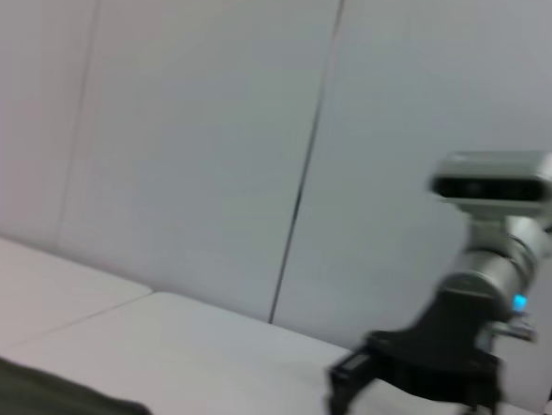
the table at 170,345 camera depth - 27 inches
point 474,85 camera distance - 30 inches
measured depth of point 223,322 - 32 inches
